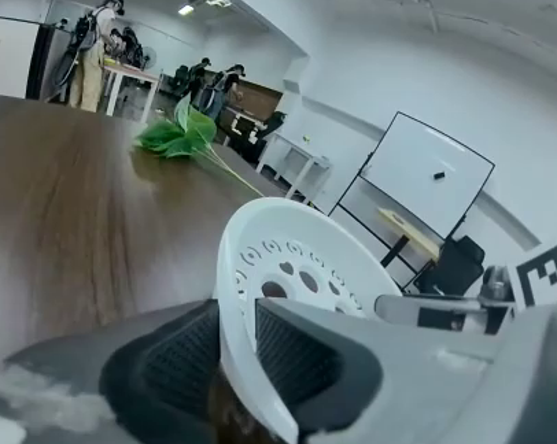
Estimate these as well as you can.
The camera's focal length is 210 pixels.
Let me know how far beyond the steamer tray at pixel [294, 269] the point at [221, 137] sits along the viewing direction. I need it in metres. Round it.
~3.6 metres.
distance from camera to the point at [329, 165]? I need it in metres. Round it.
~2.8 metres.
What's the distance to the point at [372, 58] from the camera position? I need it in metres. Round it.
~2.3 metres.
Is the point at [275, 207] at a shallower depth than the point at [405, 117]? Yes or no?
Yes.
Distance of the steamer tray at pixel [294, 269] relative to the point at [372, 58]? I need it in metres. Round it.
~3.4 metres.
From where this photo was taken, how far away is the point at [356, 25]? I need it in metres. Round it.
~2.3 metres.
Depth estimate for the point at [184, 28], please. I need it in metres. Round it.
~3.7 metres.
